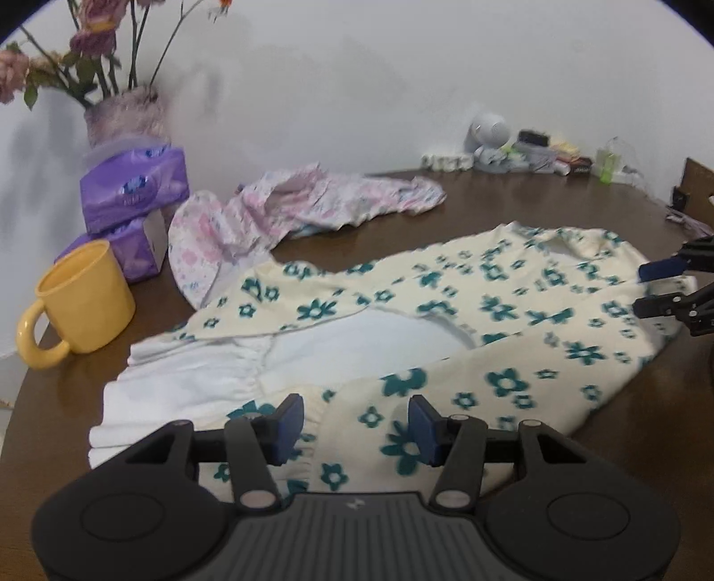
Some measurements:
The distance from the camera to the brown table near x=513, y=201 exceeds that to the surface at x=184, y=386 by 27.8 centimeters.
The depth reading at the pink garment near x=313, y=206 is 38.8 centimeters.
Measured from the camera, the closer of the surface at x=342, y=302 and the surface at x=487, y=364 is the surface at x=487, y=364.
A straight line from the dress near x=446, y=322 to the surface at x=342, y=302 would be 8.4 centimeters long.
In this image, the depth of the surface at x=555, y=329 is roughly 22.8 centimeters.
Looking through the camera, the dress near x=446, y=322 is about 24.8 centimeters away.
